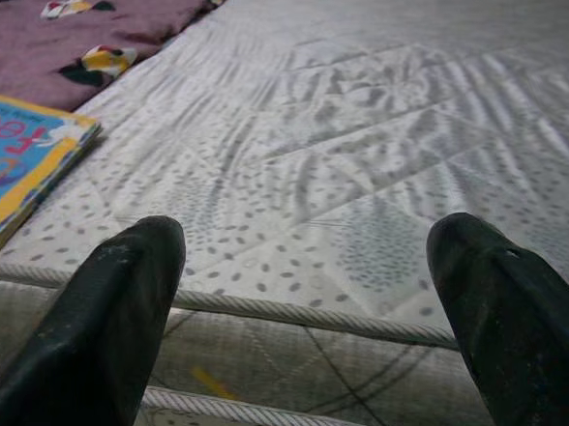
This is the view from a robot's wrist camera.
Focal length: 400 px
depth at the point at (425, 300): 25.7cm
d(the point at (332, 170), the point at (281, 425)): 22.0cm
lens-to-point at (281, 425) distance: 25.0cm
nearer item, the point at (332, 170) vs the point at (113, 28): the point at (332, 170)
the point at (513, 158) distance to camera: 39.7cm
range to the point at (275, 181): 36.0cm
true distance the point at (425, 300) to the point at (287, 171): 17.4cm
